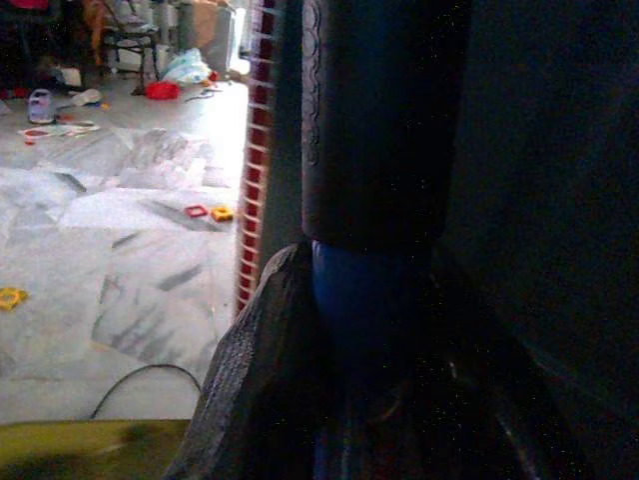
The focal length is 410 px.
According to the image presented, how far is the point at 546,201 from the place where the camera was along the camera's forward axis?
0.272 meters

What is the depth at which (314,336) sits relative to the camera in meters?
0.065

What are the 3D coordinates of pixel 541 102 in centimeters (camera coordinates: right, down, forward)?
(13.7, -8.3, 25.2)

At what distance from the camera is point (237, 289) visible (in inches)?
17.80

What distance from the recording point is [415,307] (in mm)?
67

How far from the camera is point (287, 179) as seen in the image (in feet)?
1.160

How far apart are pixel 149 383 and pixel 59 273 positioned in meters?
0.494

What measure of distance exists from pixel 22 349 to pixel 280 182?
3.046ft

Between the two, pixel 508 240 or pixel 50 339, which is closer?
pixel 508 240

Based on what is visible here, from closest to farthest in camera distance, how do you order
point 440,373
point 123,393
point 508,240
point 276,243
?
point 440,373 → point 508,240 → point 276,243 → point 123,393

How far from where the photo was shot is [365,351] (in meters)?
0.068

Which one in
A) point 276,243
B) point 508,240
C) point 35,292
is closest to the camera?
point 508,240

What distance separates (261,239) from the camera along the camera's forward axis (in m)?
0.386

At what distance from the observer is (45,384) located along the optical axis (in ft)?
2.876

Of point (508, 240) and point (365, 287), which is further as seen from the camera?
point (508, 240)

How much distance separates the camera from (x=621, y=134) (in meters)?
0.232

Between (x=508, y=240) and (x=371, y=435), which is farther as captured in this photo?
(x=508, y=240)

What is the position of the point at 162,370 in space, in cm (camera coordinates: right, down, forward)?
(-36.6, 31.2, 94.4)

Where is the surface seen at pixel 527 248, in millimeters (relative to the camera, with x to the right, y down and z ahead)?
(149, 9, 292)

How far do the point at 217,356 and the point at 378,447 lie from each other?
31 millimetres

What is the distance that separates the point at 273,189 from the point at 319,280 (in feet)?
0.965
